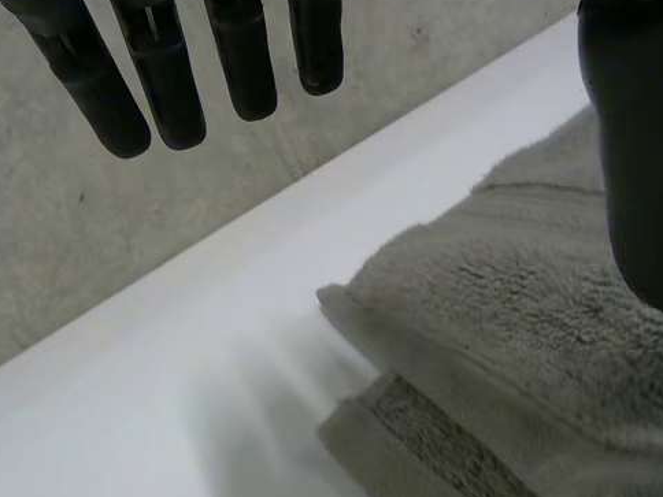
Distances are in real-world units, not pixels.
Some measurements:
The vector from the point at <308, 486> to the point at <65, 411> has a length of 22 cm.
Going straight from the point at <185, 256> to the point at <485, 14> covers 47 cm.
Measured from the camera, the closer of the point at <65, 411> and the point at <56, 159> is the point at <65, 411>.
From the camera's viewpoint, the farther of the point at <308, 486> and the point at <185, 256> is the point at <185, 256>.
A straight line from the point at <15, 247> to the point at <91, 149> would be 12 cm long.
